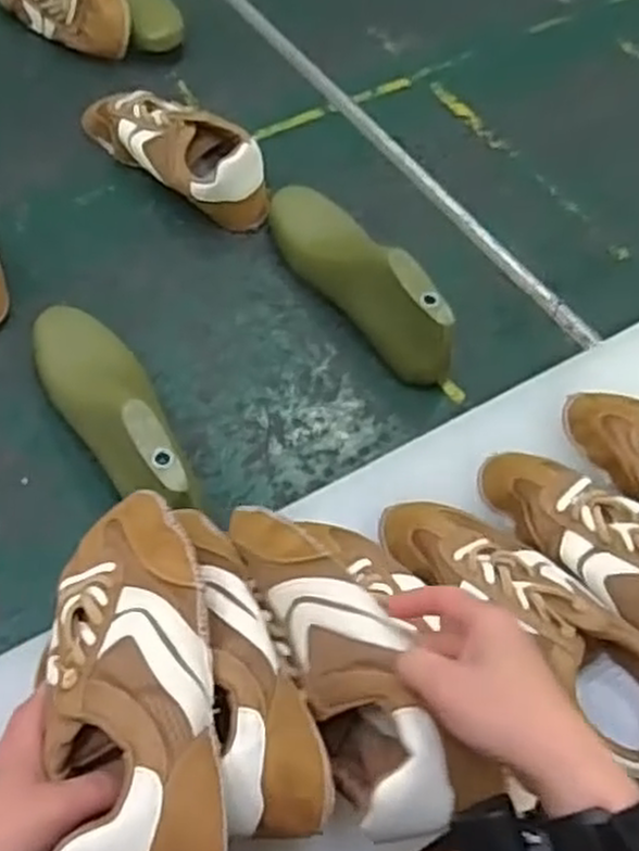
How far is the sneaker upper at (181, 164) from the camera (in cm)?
84.5
